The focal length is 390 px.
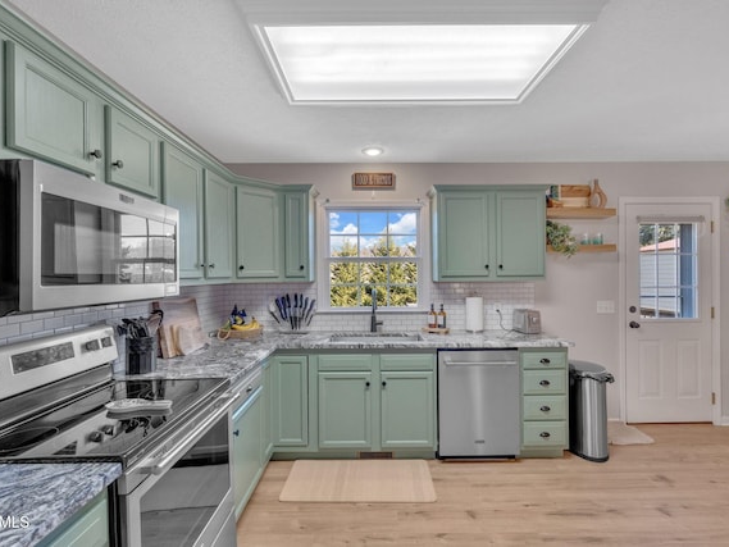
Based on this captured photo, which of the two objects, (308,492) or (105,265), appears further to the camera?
(308,492)

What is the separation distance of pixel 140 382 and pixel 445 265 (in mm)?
2319

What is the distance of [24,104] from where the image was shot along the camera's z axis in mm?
1195

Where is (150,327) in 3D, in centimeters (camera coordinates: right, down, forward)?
(-117, 30, 215)

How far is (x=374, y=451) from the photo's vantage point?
2.91 meters

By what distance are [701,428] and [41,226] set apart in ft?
15.9

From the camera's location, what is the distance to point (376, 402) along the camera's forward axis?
114 inches

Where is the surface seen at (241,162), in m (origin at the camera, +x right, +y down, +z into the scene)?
(-1.14, -1.03, 3.61)

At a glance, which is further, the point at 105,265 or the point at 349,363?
the point at 349,363

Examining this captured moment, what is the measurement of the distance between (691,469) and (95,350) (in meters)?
3.84

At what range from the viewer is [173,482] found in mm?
1359

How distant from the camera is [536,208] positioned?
127 inches

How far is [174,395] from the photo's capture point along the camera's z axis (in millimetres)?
1683

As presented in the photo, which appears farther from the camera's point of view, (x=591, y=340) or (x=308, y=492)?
(x=591, y=340)

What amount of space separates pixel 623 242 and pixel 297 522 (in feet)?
11.6

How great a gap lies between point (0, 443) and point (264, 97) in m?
1.98

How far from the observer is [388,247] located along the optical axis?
367 cm

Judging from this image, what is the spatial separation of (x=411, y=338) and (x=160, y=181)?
221 cm

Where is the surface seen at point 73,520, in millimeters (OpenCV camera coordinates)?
(-698, 594, 943)

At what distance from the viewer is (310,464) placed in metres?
2.87

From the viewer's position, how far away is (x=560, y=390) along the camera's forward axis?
9.43 feet

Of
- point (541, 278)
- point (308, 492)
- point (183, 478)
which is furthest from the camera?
point (541, 278)

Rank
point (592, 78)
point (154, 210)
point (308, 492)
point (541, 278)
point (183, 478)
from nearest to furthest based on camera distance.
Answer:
point (183, 478), point (154, 210), point (592, 78), point (308, 492), point (541, 278)
